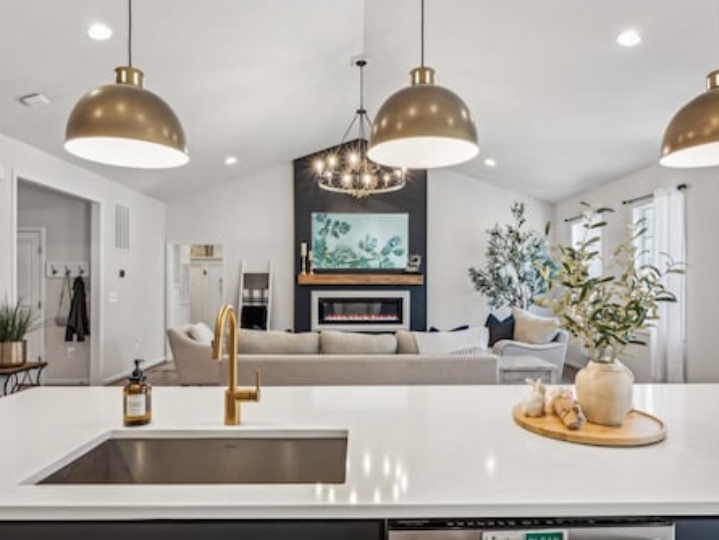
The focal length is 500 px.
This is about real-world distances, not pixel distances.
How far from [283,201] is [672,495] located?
24.9 feet

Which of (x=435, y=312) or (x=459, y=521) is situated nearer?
(x=459, y=521)

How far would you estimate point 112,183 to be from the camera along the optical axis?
617 cm

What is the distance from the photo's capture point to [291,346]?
3846 millimetres

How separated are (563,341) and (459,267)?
121 inches

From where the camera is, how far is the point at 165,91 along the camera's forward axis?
171 inches

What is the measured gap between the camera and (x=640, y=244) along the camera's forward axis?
5839mm

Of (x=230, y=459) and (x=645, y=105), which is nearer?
(x=230, y=459)

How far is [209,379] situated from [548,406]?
11.5 feet

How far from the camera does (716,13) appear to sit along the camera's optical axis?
3.07 meters

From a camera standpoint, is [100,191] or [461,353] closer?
[461,353]

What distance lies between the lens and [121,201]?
6430 millimetres

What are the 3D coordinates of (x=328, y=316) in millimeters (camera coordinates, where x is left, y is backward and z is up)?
(484, -7885, -734)

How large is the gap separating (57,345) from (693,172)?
723 centimetres

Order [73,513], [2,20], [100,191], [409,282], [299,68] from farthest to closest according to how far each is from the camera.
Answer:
[409,282] → [100,191] → [299,68] → [2,20] → [73,513]

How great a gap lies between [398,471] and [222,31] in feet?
11.8

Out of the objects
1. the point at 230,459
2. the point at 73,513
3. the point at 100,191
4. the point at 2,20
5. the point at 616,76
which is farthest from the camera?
the point at 100,191

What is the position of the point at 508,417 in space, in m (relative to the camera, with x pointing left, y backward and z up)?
(-0.44, -1.47, -0.44)

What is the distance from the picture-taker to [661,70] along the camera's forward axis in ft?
12.4

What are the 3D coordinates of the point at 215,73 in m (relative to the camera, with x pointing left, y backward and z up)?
(1.22, -4.29, 1.66)

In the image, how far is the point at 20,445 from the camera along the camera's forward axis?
4.03ft

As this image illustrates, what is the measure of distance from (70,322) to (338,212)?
4025 millimetres

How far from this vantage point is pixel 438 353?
159 inches
